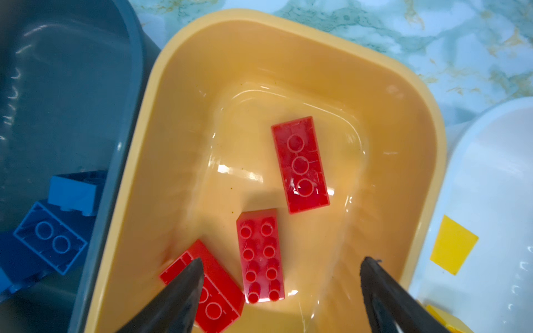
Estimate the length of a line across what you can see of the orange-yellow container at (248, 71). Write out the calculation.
Physical size ≈ 16.3 cm
Opposite edges: (127, 160), (424, 235)
Apparent size = sqrt((424 - 127)^2 + (235 - 160)^2) = 306 px
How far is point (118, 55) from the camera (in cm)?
15.5
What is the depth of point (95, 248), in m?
0.100
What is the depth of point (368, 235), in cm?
13.8
